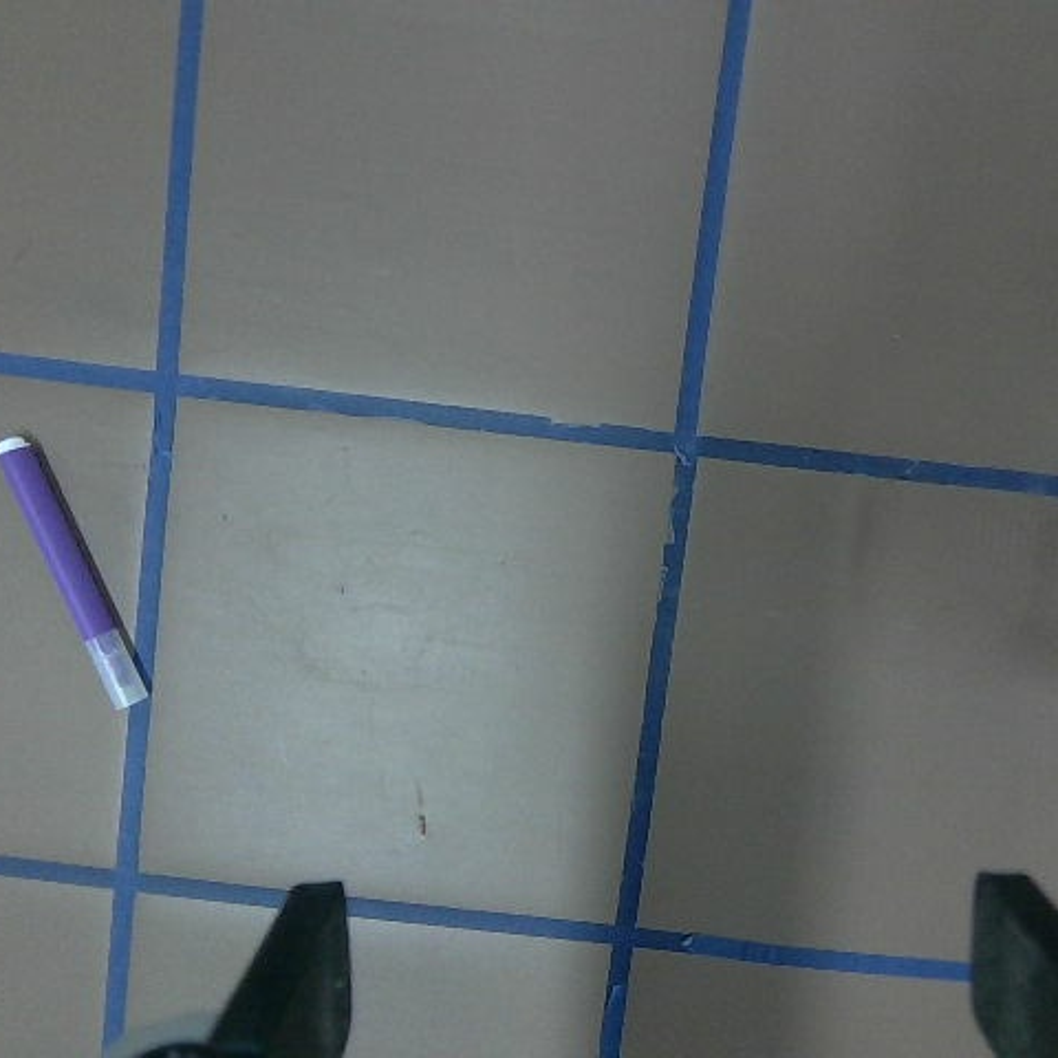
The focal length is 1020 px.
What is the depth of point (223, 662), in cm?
48.4
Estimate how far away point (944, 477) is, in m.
0.474
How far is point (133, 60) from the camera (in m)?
0.457
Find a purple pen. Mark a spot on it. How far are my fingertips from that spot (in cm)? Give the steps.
Where the fingertips would meet: at (653, 899), depth: about 16.0 cm
Purple pen: at (18, 457), depth: about 46.4 cm
Forward = object depth - fingertip depth = 46.4 - 16.0 = 30.4 cm
Right of the fingertips: about -26.5 cm
Down from the fingertips: about -9.2 cm
Total distance = sqrt(forward^2 + right^2 + down^2) = sqrt(30.4^2 + (-26.5)^2 + (-9.2)^2) = 41.4 cm
